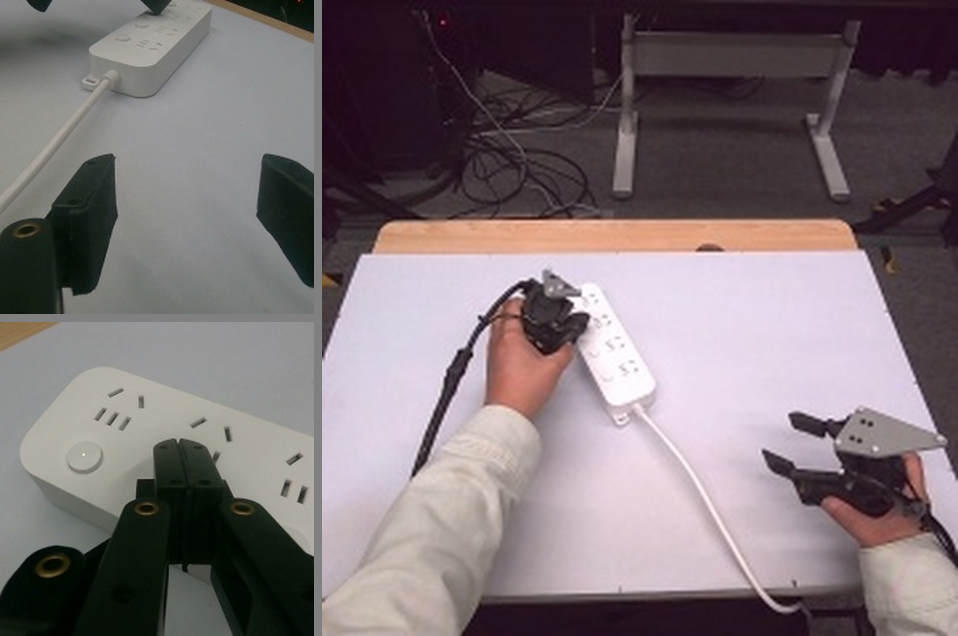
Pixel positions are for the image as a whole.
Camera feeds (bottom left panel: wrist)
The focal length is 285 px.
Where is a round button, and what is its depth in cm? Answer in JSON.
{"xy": [83, 457], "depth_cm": 11.8}
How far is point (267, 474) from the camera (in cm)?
11.2
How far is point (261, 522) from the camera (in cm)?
7.2
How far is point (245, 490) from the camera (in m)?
0.110
